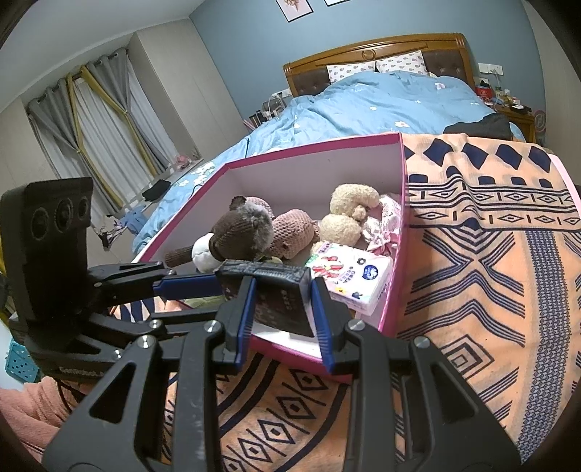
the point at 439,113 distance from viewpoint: 0.68m
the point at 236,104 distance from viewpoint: 2.51m
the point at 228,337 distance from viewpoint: 0.07m
